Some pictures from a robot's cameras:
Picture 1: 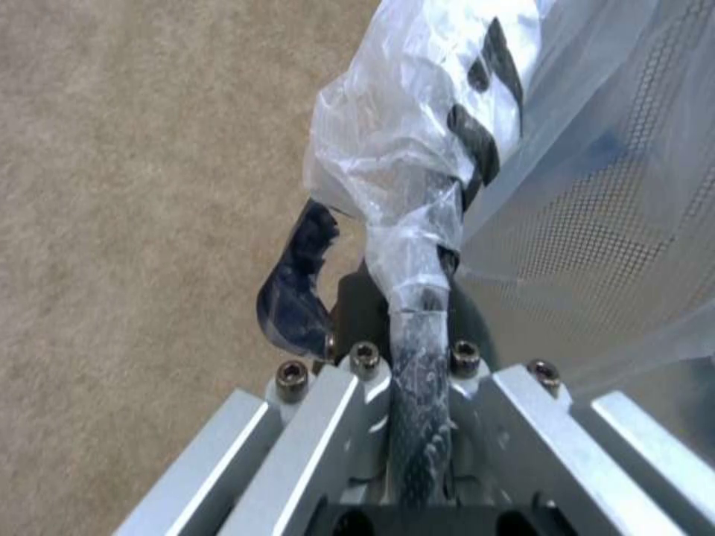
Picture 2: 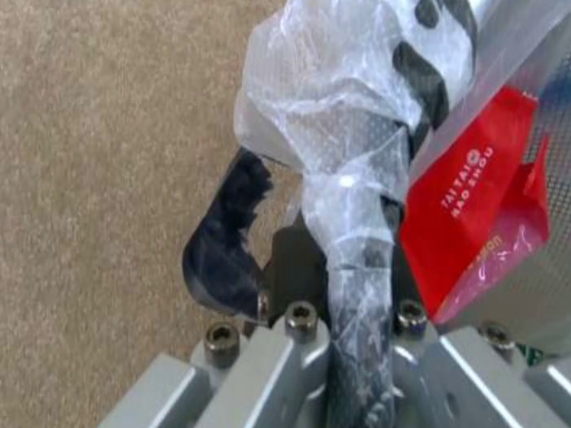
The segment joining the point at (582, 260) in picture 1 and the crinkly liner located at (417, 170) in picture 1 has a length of sixteen centimetres.
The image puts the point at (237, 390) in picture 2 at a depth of eight centimetres.
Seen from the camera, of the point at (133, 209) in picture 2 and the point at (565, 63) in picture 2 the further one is the point at (133, 209) in picture 2.
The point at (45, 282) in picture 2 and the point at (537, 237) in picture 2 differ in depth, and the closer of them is the point at (537, 237) in picture 2.
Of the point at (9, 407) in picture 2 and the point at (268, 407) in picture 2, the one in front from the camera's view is the point at (268, 407) in picture 2.
